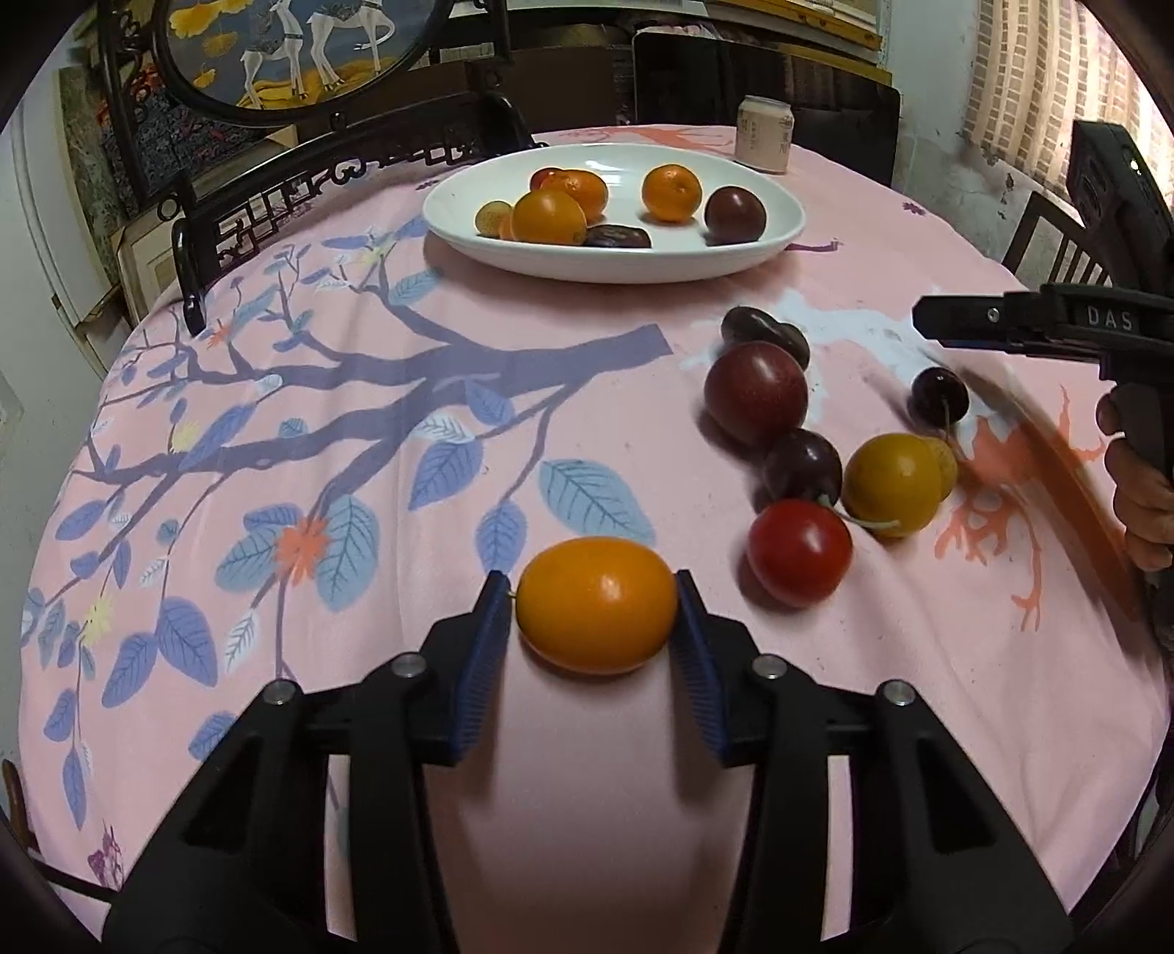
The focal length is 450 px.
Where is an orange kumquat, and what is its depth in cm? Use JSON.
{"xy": [595, 616], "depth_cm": 10.0}
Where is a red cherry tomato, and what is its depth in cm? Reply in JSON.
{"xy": [800, 552], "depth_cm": 10.9}
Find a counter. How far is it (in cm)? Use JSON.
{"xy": [513, 439], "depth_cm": 16.5}
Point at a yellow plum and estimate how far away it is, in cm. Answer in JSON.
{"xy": [893, 484], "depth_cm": 11.8}
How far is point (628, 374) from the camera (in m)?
0.19
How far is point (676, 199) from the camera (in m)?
0.25
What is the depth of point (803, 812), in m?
0.04
